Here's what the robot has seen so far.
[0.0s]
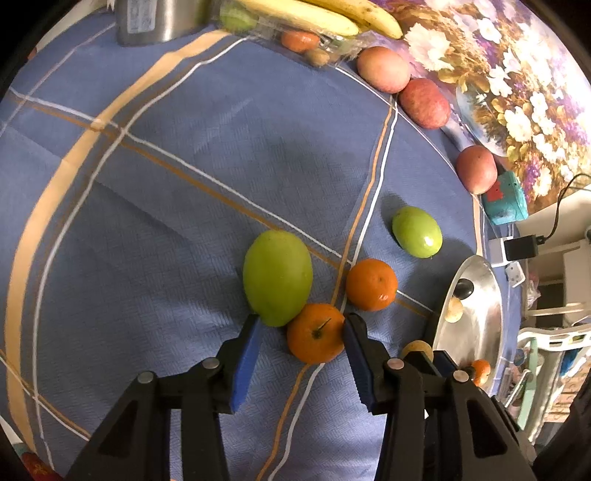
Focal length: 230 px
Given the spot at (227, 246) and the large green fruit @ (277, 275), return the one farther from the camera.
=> The spot at (227, 246).
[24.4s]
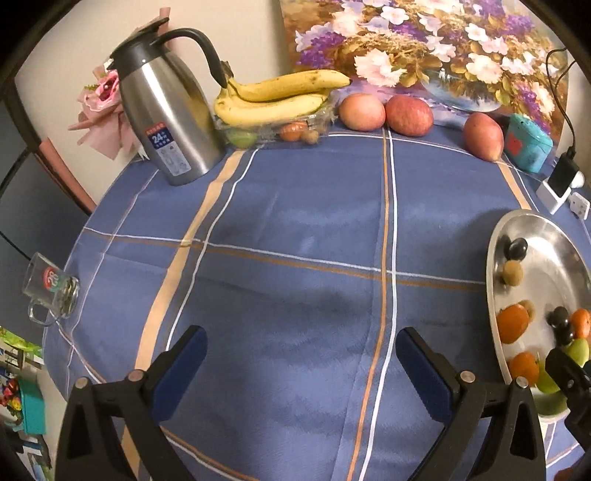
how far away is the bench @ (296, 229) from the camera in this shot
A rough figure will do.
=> 0.23 m.
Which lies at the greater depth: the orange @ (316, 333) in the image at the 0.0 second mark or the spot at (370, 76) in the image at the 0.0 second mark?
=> The spot at (370, 76) in the image at the 0.0 second mark.
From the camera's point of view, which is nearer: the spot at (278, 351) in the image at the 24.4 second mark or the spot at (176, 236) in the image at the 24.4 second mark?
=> The spot at (278, 351) in the image at the 24.4 second mark.
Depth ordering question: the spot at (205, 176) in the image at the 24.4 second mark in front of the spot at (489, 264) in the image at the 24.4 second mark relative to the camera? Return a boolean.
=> False
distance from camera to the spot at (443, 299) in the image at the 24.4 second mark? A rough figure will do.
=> 0.17 m.
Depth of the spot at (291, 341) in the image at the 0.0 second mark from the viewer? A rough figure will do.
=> 0.12 m.
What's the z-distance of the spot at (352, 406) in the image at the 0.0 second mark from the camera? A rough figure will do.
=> 0.15 m.
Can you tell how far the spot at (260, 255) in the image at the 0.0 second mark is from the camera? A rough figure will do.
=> 0.11 m.
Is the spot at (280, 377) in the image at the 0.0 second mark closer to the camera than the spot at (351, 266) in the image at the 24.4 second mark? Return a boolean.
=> True
